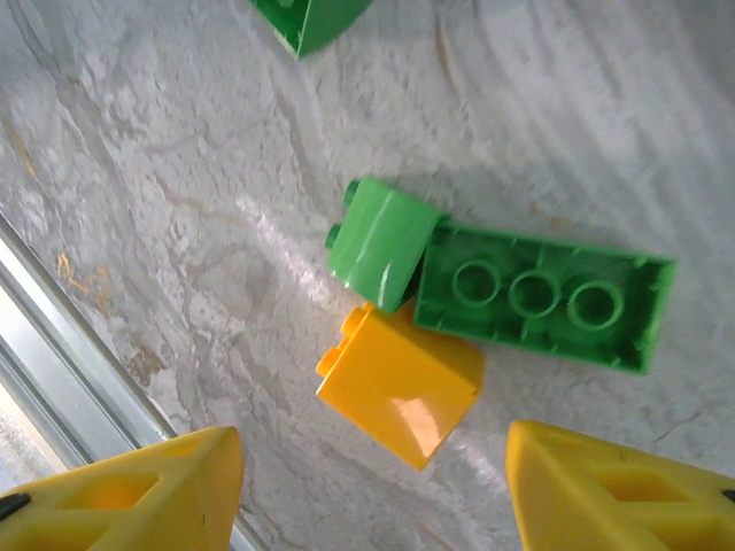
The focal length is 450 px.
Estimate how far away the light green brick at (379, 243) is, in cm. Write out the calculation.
Physical span ≈ 3.2 cm
Endpoints: (358, 293), (401, 192)
Apparent span = √((401 − 358)² + (293 − 192)²) = 110 px
Depth = focal length × physical span / apparent span = 450 × 3.2 / 110 = 13.1 cm
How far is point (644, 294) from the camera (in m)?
0.12
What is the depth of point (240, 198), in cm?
16.8
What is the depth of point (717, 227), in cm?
12.7
